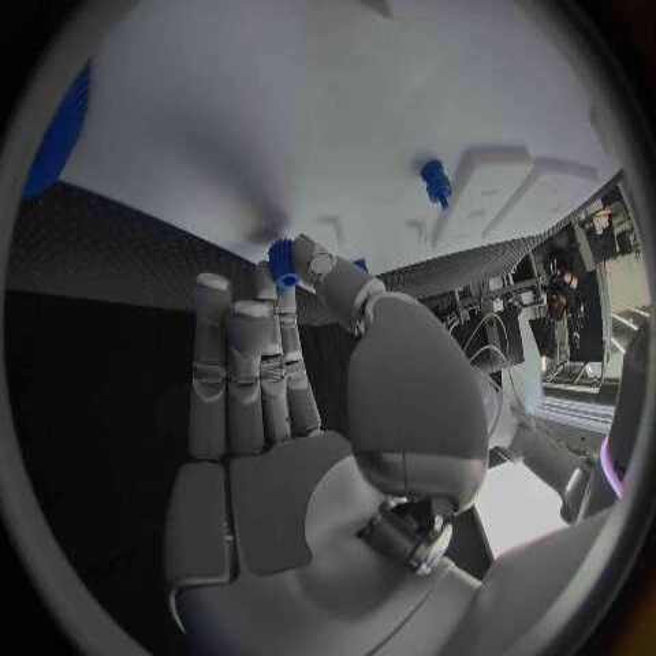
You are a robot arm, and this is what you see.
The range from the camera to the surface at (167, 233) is 8.5 centimetres.
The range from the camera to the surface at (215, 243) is 10.8 centimetres.
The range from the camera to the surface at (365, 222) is 12.4 centimetres.
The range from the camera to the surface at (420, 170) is 7.9 centimetres.
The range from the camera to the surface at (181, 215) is 7.4 centimetres.
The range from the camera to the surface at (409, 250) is 18.4 centimetres.
